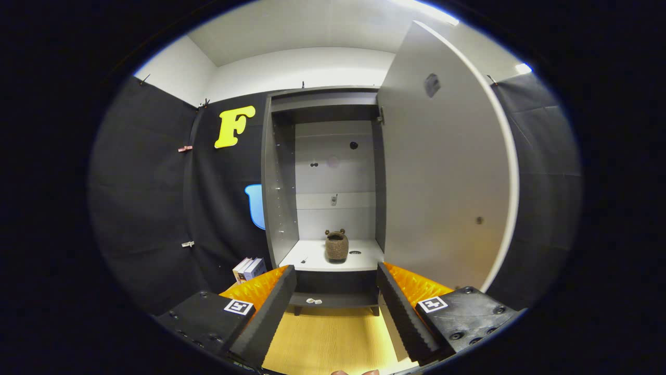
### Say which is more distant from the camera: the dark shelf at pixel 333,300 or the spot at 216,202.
the spot at 216,202

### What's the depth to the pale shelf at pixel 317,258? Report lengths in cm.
53.5 centimeters

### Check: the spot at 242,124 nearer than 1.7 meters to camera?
yes

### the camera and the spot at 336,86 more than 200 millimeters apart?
yes

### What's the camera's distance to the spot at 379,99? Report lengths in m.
0.424 meters

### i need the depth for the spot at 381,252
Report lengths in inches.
22.1 inches

